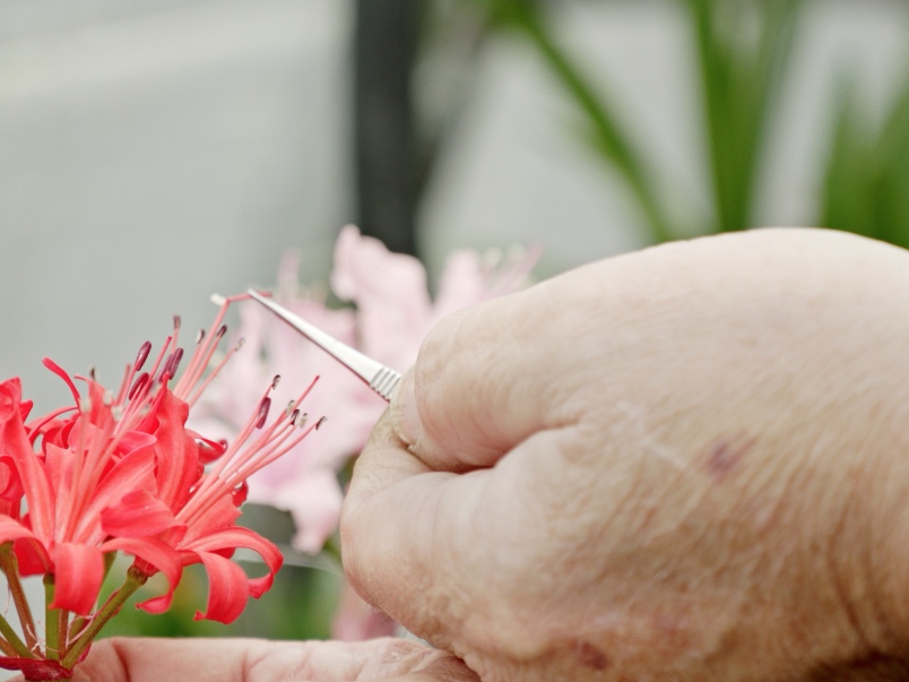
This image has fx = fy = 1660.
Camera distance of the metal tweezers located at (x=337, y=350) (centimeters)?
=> Its depth is about 32.0 cm.
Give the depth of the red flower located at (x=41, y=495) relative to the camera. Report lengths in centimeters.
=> The red flower located at (x=41, y=495) sits about 28.5 cm away.
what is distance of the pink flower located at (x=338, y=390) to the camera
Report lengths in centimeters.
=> Close to 39.3 cm.
